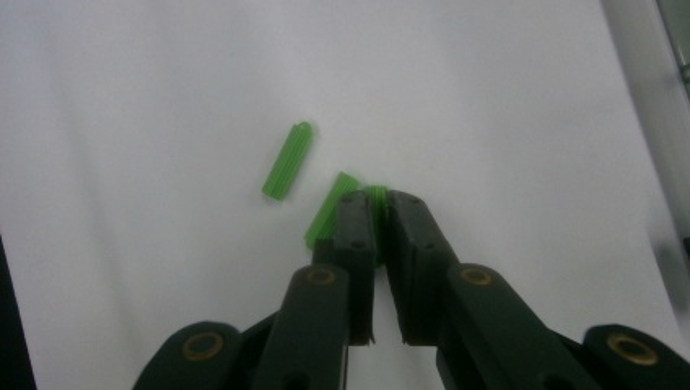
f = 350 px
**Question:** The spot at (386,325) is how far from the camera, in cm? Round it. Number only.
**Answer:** 11

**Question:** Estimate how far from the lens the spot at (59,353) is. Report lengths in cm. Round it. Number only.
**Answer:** 11

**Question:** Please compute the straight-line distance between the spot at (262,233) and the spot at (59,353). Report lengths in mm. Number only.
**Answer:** 78

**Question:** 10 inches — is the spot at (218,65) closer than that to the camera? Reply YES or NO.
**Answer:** YES

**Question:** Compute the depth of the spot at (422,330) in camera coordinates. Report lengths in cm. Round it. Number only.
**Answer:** 7

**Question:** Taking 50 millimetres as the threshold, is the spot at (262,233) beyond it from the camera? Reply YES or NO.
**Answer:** YES

